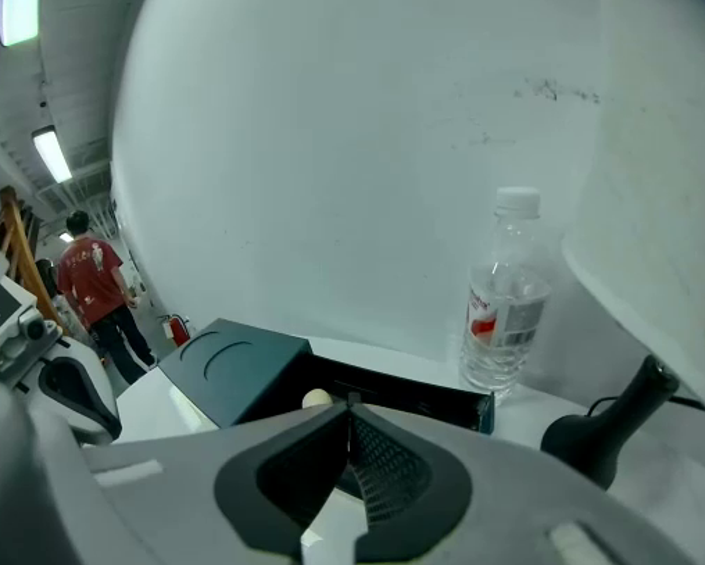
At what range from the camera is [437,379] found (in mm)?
251

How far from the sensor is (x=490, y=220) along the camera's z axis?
17.4cm

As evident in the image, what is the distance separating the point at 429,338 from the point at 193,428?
1.235 feet

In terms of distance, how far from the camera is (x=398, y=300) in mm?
273

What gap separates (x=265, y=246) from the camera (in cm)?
38.0

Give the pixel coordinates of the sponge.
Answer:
[317,400]

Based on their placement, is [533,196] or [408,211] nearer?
[533,196]

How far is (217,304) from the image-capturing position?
68.4 centimetres

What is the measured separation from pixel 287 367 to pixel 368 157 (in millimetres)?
259

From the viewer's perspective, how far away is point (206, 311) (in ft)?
2.720

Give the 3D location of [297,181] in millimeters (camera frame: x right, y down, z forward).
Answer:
(-76, -143, 278)

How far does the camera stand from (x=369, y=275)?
282 mm

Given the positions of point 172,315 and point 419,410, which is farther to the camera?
point 172,315

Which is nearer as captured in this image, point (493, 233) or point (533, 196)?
point (533, 196)

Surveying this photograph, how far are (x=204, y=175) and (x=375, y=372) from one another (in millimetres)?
536

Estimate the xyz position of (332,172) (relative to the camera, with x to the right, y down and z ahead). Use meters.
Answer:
(-0.025, -0.135, 0.245)

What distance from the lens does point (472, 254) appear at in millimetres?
198

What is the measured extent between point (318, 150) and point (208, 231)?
1.381 feet
